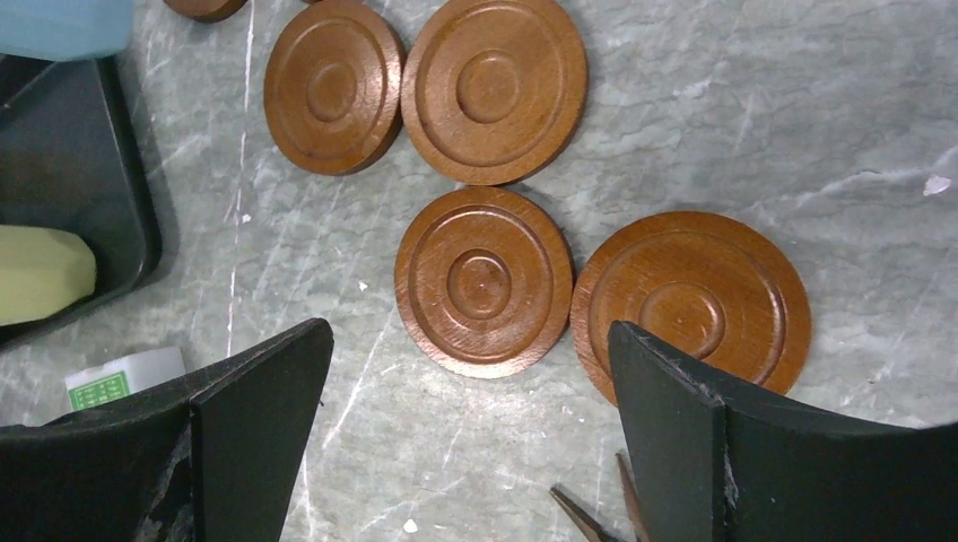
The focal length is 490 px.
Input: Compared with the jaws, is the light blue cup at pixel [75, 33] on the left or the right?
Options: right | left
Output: left
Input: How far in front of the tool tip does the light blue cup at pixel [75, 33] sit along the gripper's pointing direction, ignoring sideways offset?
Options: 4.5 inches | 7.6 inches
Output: 7.6 inches
